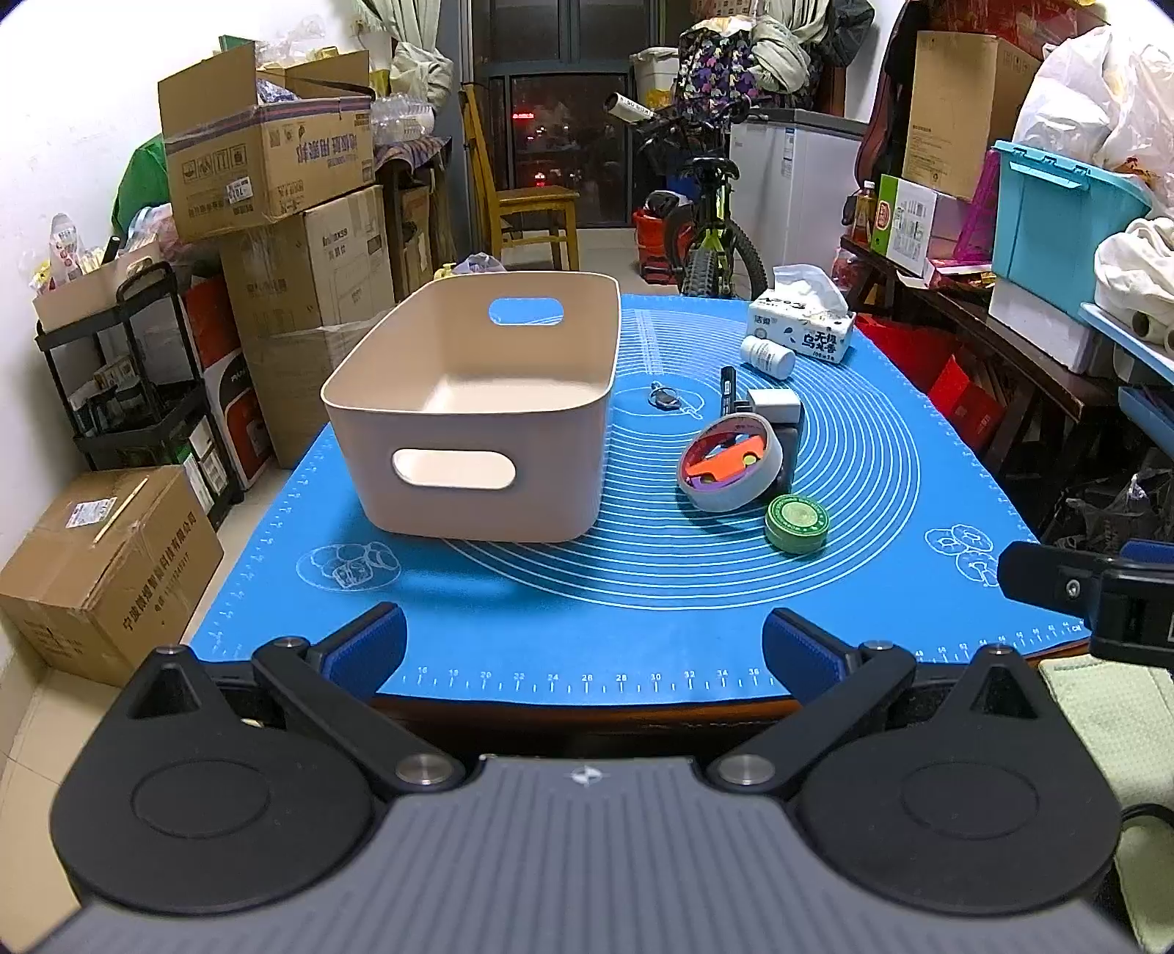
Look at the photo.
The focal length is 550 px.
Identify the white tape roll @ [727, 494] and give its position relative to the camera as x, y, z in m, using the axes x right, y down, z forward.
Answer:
(0.101, 0.009, 0.391)
